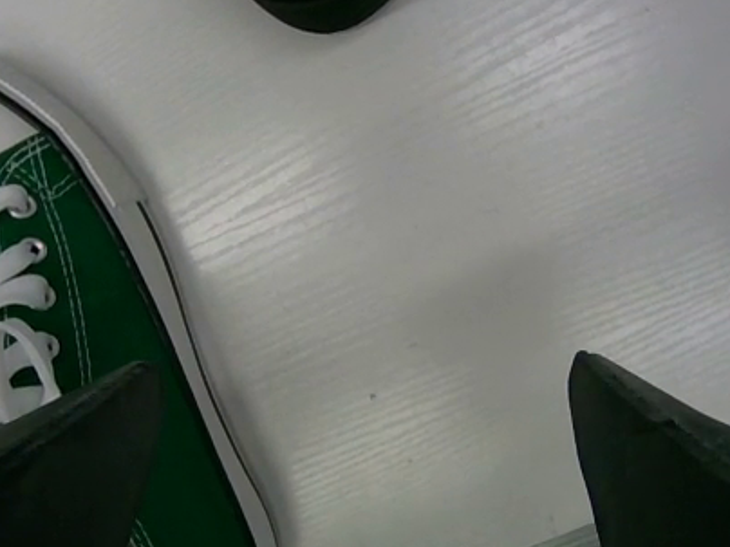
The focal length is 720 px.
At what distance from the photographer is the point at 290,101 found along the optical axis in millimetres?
280

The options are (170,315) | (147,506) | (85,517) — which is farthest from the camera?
(170,315)

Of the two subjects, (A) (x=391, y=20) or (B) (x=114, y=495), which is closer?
(B) (x=114, y=495)

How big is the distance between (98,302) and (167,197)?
54mm

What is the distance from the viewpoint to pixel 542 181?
0.266m

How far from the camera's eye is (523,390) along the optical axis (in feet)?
0.908

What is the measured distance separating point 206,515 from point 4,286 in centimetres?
10.9

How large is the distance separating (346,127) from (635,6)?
0.374ft

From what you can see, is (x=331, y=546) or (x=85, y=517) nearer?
(x=85, y=517)

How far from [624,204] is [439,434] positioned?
0.374 feet

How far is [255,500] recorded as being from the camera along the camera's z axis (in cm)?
28.6

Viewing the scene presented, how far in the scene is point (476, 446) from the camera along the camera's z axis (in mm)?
283

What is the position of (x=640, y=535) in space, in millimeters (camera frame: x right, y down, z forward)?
(42, 40, 107)

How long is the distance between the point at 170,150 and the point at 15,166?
0.188 feet

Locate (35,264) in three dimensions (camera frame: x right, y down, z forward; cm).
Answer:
(-11.8, -0.3, 25.8)

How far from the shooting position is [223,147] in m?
0.286

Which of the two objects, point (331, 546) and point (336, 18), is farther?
point (331, 546)

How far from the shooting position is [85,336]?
0.854ft

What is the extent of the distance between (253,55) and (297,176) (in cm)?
5.0

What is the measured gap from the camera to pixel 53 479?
0.338ft

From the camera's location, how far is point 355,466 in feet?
0.960

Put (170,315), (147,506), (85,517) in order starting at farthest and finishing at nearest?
(170,315) → (147,506) → (85,517)

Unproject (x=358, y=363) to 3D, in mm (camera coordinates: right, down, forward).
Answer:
(-2, 36, 287)
